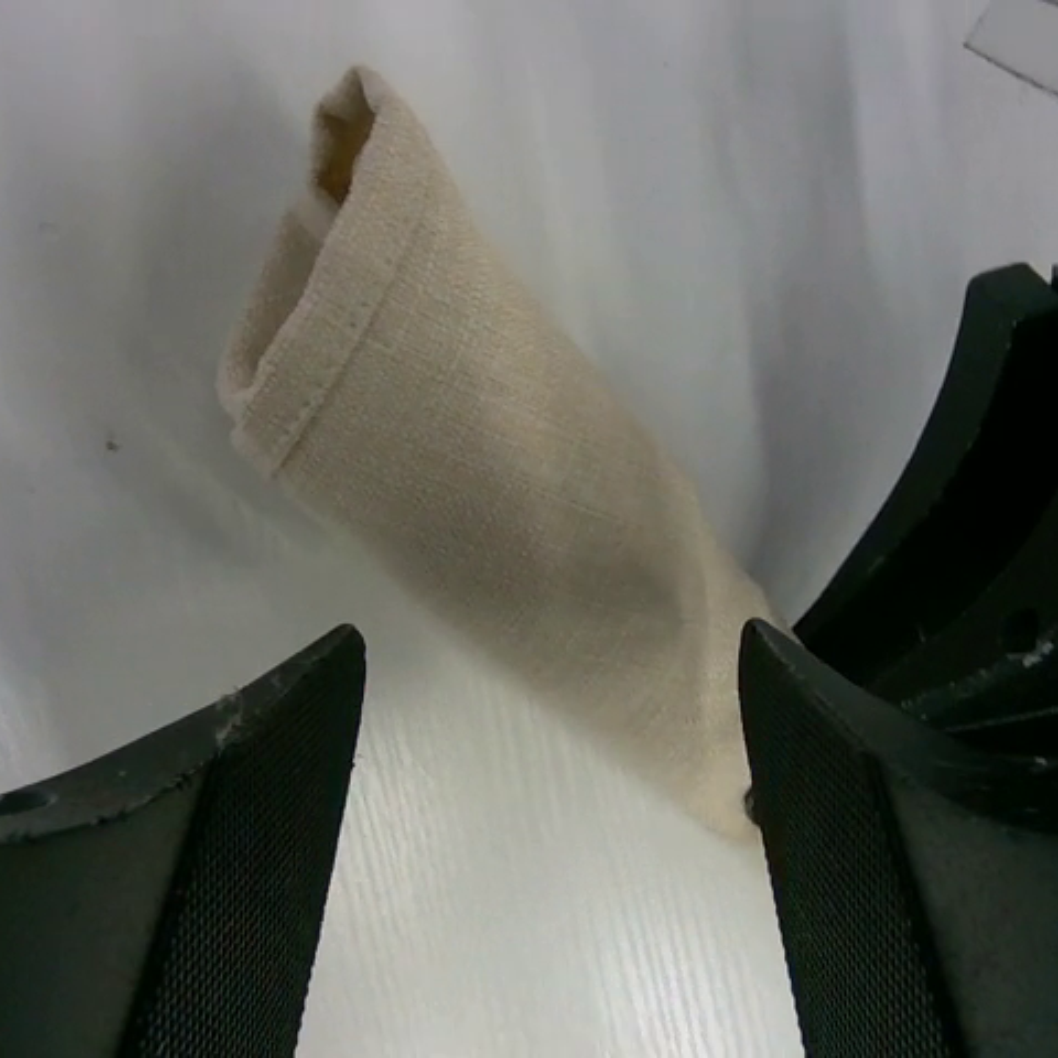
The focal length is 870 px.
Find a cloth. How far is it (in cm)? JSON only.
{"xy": [395, 384], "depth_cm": 15.0}
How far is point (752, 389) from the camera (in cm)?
22.8
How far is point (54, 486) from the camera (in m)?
0.14
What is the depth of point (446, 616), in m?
0.17
